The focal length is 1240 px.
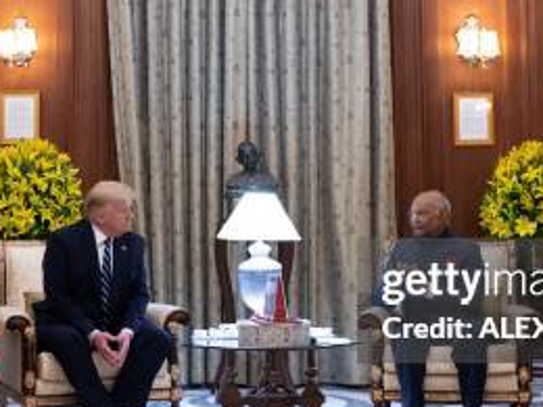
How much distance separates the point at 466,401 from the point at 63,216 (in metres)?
2.90

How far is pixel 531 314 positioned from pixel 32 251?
290 cm

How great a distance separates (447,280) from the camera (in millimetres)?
6653

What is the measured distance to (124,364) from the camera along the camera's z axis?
628 centimetres

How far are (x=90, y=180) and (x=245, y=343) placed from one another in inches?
96.9

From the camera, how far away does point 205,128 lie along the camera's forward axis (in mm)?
8650

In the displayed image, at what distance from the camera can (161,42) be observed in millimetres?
8621

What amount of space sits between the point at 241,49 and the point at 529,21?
205cm

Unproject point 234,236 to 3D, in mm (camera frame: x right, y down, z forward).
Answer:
(-199, 180, 6735)

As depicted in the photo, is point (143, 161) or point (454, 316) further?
point (143, 161)

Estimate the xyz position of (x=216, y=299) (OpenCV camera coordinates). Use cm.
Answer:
(-38, 66, 861)

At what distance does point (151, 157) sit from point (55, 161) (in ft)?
2.92

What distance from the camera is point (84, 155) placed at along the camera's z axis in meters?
8.50

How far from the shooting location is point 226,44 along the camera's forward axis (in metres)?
8.62

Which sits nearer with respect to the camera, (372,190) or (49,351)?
(49,351)

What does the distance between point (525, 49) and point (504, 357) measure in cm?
296

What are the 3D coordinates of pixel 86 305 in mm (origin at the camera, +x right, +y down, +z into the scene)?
(-965, 533, 6471)

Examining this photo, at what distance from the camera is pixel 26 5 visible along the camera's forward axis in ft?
27.8

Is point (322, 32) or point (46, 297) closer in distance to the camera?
point (46, 297)

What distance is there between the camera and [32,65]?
847 cm

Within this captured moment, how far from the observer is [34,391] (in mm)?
6336
